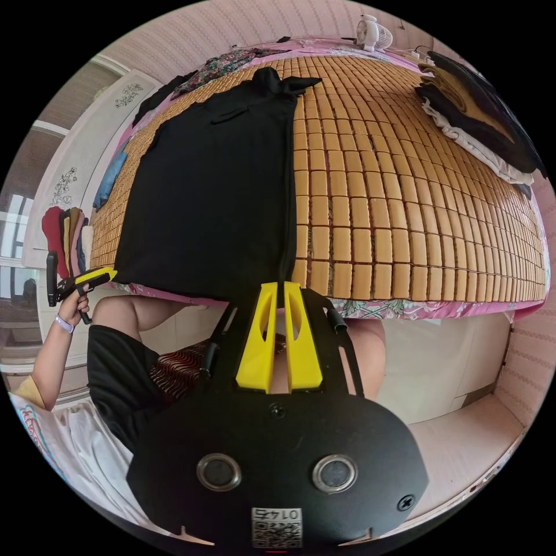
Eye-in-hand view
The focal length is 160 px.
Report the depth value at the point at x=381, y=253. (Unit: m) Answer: 0.150
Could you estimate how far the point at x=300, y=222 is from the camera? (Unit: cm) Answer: 17.5
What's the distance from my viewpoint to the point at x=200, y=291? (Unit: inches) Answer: 8.2
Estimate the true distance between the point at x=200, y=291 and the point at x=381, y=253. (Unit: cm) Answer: 22.9
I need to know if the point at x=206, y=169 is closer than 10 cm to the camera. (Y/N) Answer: N
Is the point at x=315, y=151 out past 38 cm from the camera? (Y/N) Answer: N
